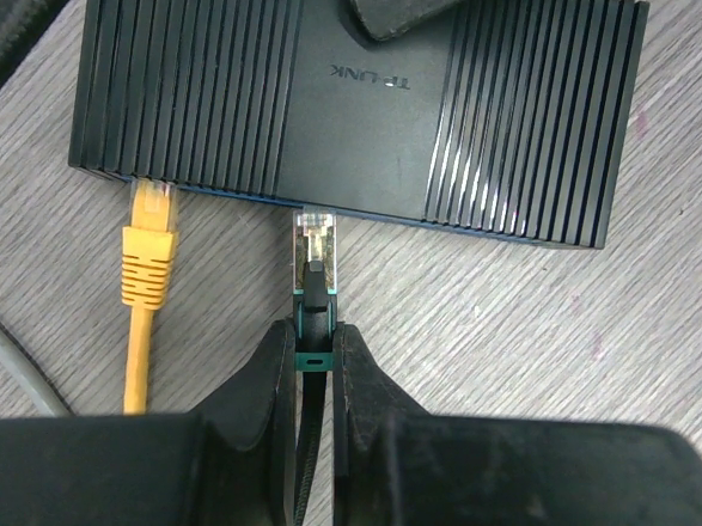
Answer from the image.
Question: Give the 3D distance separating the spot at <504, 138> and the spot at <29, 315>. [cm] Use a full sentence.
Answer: Measured in 3D, the distance from the spot at <504, 138> to the spot at <29, 315> is 14.3cm.

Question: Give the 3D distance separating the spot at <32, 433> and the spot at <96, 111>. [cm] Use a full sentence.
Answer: Measured in 3D, the distance from the spot at <32, 433> to the spot at <96, 111> is 10.9cm.

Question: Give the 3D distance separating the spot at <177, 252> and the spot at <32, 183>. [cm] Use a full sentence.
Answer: Measured in 3D, the distance from the spot at <177, 252> to the spot at <32, 183> is 4.6cm.

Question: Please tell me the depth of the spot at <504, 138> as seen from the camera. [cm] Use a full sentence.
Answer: Measured from the camera, the spot at <504, 138> is 13.7cm away.

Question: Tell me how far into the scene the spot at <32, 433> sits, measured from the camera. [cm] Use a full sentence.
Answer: From the viewpoint of this photo, the spot at <32, 433> is 3.2cm away.

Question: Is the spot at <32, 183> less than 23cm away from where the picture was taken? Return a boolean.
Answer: True

